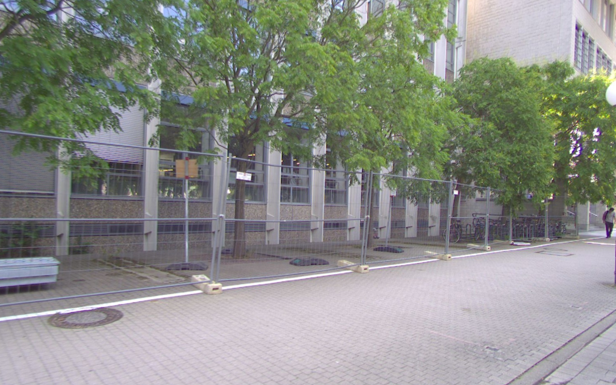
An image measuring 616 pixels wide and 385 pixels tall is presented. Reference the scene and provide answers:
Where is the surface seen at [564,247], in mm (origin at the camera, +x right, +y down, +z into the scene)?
(9328, 1948, 15540)

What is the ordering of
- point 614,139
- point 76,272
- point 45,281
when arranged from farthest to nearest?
point 614,139 > point 76,272 > point 45,281

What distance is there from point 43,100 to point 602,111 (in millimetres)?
20573

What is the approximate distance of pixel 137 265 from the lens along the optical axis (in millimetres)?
7900

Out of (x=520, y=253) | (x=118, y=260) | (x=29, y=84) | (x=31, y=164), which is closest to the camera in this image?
(x=29, y=84)

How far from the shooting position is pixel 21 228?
10.9m

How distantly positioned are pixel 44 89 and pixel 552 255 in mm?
13458

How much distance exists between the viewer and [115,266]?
771 cm

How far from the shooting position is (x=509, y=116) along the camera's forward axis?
15310 millimetres

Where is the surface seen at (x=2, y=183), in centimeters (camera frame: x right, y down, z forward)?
(-855, -25, 1097)

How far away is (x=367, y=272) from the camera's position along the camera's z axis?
8.13 m

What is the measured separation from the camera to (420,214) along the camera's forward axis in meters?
26.1

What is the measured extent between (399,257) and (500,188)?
6624mm

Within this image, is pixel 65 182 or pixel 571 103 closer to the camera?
pixel 65 182

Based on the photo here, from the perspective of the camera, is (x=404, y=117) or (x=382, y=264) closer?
(x=404, y=117)

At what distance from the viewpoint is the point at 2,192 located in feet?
35.9

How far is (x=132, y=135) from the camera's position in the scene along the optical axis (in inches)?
532

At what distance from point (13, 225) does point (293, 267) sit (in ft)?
27.8

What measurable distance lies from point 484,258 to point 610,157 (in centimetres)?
1061

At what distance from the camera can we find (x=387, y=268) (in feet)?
28.6

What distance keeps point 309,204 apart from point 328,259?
32.3ft

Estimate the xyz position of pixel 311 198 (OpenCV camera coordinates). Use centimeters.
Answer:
(16, 29, 1944)

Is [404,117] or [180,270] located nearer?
[180,270]
